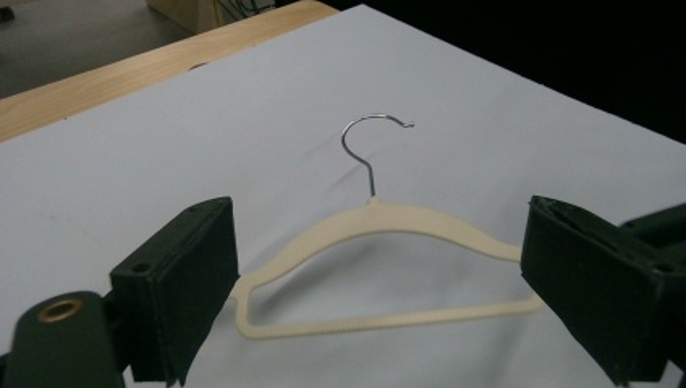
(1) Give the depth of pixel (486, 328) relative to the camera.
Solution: The camera is separated from pixel (486, 328) by 209 mm.
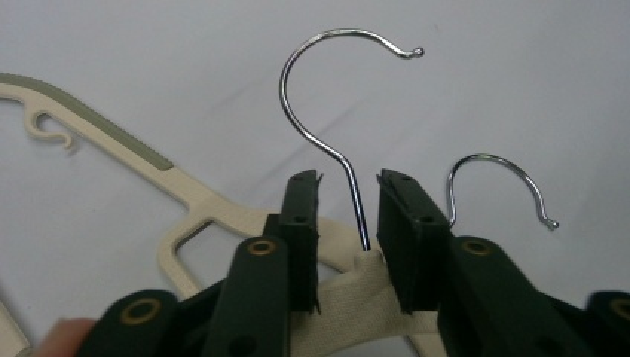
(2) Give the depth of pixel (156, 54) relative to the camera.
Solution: The camera is separated from pixel (156, 54) by 170 mm.
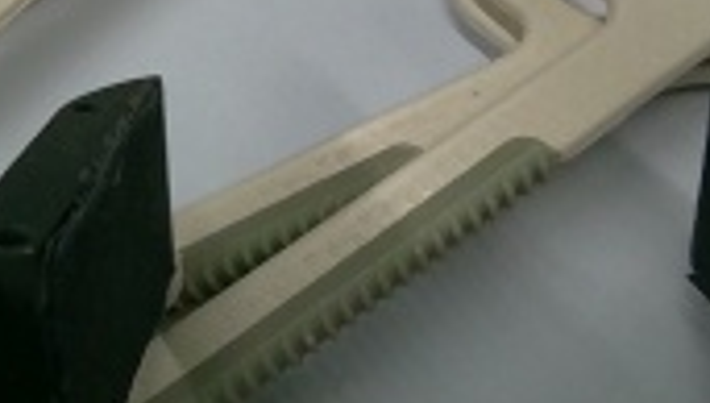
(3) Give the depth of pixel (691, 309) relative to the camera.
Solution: The camera is separated from pixel (691, 309) by 110 mm.
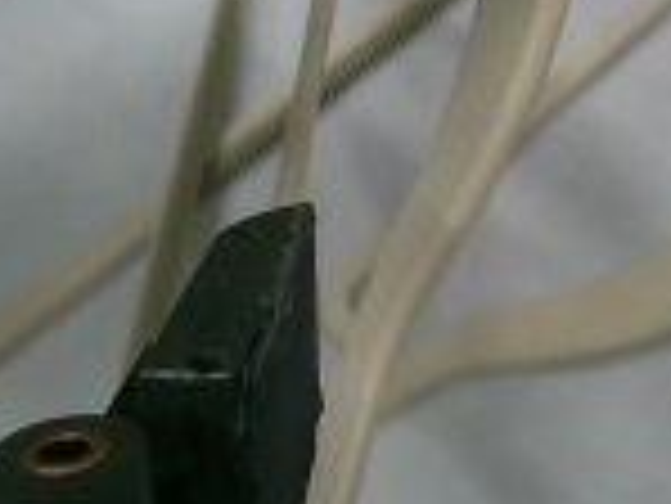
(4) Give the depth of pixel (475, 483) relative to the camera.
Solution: The camera is separated from pixel (475, 483) by 176 mm.
